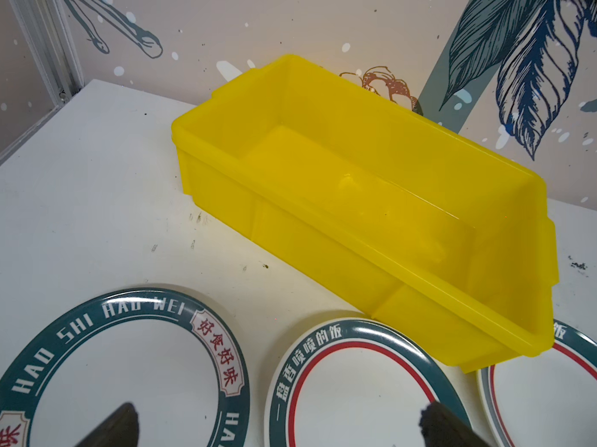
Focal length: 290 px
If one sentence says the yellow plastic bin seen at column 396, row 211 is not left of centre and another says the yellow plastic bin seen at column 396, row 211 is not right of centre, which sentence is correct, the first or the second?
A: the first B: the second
A
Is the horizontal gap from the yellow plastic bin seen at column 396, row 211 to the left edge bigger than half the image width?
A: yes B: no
A
